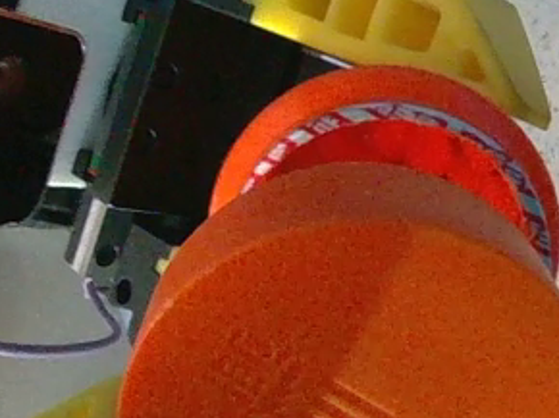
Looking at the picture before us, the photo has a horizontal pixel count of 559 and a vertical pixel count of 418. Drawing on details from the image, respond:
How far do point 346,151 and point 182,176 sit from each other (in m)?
0.086

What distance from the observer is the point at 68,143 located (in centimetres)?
18.5

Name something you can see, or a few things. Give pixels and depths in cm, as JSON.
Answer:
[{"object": "round orange cap", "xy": [355, 393], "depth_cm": 7.3}]

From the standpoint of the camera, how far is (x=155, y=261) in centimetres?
16.9

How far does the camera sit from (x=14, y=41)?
0.137m

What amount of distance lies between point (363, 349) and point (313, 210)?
14mm

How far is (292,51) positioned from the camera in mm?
194

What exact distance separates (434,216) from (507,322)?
1.2 cm

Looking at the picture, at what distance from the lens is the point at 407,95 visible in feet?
0.348

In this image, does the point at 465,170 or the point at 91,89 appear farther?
the point at 91,89

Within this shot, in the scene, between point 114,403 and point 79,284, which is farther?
point 79,284

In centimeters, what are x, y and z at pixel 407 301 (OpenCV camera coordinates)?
(1.2, 0.8, 6.9)

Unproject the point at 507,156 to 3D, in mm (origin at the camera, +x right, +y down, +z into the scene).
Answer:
(32, -7, 103)

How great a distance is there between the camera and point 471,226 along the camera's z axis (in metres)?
0.071

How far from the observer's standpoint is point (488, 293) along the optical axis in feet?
0.223

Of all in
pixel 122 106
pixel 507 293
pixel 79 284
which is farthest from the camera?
pixel 79 284

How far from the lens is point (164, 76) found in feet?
0.584

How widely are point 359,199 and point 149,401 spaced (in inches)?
1.11
